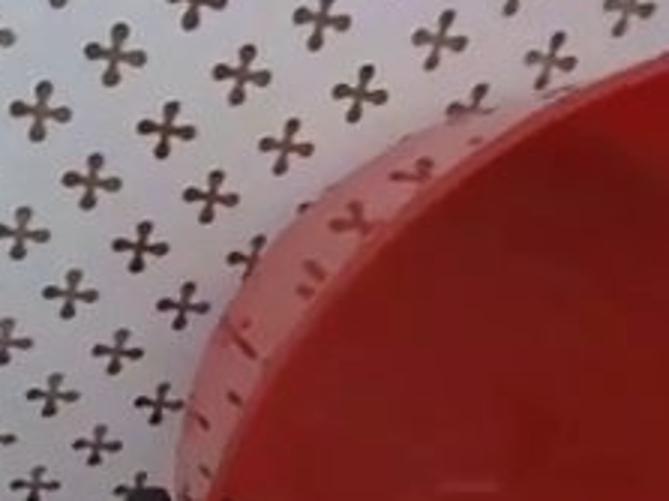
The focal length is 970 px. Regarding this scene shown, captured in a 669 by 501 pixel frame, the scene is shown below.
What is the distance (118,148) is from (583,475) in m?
0.083

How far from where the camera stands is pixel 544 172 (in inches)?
5.12

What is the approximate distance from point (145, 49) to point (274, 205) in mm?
28

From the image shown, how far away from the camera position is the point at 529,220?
5.22 inches

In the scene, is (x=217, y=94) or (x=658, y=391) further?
(x=658, y=391)

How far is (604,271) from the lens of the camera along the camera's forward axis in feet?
0.454

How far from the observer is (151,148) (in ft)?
0.412

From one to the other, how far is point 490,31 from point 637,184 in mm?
27

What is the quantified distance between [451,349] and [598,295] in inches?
0.80

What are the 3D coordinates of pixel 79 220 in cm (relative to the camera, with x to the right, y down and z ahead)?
(-3.3, -0.4, 12.6)

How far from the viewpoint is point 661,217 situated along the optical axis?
0.446 ft

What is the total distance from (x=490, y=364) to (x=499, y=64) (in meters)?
0.040

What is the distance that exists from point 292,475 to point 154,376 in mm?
26

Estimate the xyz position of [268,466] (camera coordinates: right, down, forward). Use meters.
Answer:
(-0.009, 0.028, 0.127)

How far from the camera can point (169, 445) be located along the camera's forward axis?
14.6cm

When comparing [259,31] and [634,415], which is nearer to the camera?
[259,31]

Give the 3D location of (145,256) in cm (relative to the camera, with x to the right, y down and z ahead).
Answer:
(-2.6, 0.1, 13.2)

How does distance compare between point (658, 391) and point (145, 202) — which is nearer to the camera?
point (145, 202)

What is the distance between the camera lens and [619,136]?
12.7cm

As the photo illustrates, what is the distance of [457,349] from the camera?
0.137 meters

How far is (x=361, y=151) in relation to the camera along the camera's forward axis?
0.137 metres
